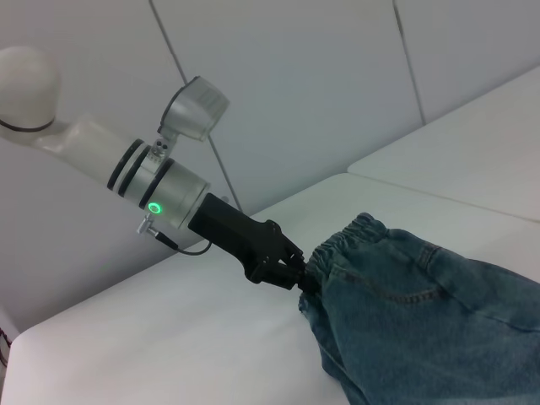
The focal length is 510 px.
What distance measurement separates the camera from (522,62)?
101.8cm

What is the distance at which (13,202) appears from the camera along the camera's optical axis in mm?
740

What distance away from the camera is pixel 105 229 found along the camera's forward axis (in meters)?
0.804

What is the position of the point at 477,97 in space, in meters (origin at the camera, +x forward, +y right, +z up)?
(1.010, 0.395, 0.209)

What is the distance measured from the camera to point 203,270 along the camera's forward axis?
0.749 m

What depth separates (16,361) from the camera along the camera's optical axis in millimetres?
691

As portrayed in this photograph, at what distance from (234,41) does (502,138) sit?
1.441ft

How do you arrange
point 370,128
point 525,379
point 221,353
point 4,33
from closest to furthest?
1. point 525,379
2. point 221,353
3. point 4,33
4. point 370,128

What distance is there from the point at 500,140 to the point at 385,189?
19.4cm

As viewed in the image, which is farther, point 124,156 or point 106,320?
point 106,320

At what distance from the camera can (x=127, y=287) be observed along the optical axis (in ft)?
2.602

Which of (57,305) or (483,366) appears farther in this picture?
(57,305)

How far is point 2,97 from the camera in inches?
16.36

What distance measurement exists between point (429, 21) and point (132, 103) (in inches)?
21.00

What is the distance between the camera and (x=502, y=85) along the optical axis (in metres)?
1.026

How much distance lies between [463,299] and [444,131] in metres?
0.547

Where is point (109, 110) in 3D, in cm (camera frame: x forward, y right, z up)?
(75.0, -24.2, 13.7)

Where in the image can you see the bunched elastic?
(337,245)
